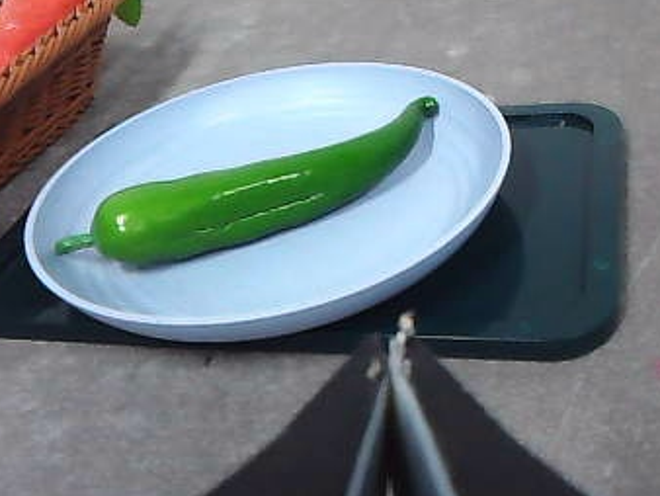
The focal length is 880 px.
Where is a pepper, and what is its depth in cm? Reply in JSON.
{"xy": [155, 221], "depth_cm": 33.6}
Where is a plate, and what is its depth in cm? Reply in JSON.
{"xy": [293, 280], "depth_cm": 33.6}
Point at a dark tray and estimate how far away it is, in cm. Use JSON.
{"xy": [528, 289], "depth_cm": 31.9}
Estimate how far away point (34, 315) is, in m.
0.35
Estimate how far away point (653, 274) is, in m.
0.32
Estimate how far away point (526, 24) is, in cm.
52.2
